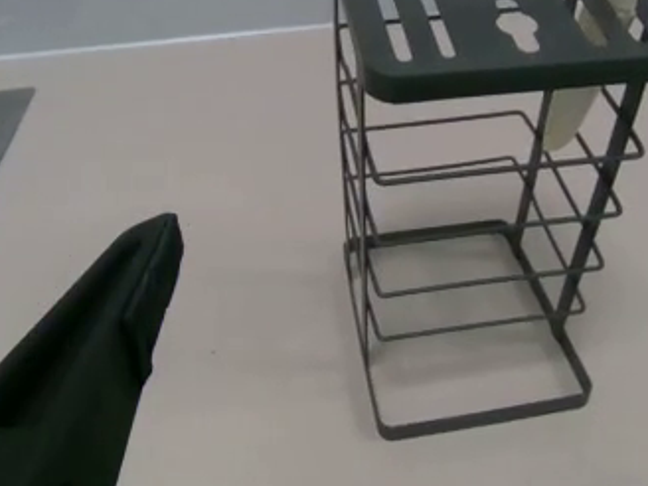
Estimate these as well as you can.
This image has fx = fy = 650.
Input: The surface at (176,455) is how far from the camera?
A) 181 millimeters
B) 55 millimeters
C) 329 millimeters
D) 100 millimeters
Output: C)
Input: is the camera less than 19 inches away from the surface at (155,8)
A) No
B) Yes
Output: A)
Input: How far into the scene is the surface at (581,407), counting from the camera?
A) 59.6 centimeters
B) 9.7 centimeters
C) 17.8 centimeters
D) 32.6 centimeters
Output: D)
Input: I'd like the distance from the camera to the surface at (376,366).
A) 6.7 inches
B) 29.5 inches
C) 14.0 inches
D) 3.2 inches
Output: C)
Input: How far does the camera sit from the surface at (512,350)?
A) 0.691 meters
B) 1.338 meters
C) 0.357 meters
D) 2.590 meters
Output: C)
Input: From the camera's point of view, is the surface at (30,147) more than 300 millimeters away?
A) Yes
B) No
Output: A)
